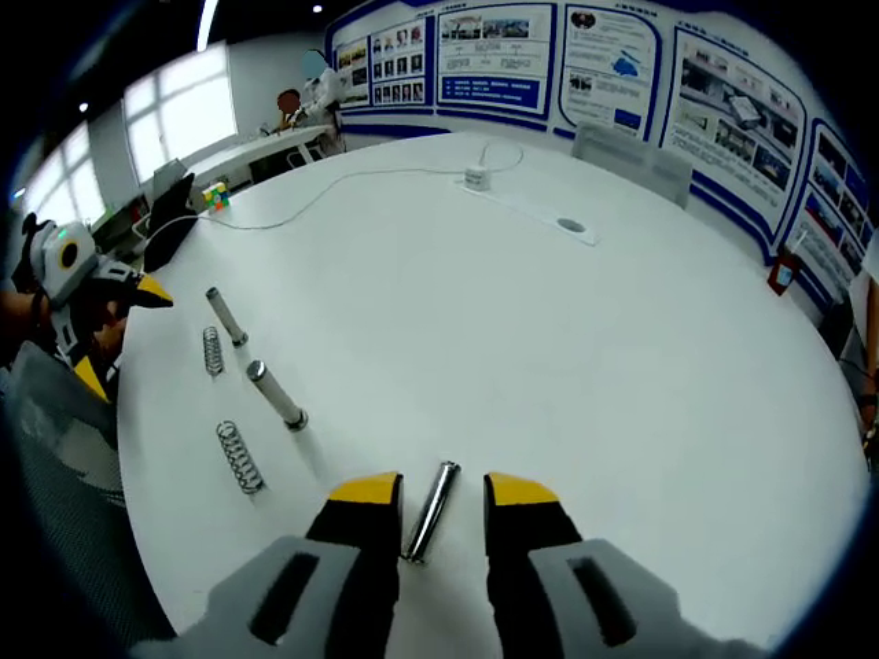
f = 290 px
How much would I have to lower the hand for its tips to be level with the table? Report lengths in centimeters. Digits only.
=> 2.7
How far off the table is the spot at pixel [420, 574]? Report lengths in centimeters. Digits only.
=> 0.0
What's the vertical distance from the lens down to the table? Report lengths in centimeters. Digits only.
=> 16.2
